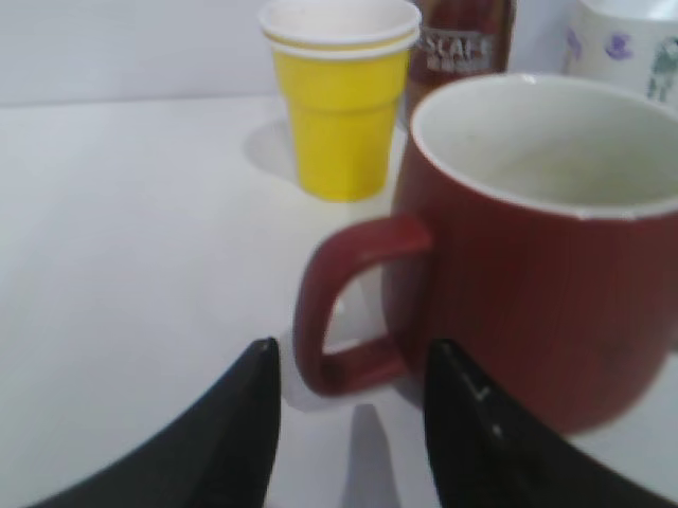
depth gap the spot at pixel <534, 146> vs the spot at pixel <460, 391> (inches) = 3.2
distance between the spot at pixel <351, 26> and the spot at pixel <550, 369> (inches) = 7.8
straight-line distance the spot at pixel <509, 439> to the spot at pixel <460, 391> (inches) = 0.6
the spot at pixel <509, 439> observed depth (inches) = 3.1
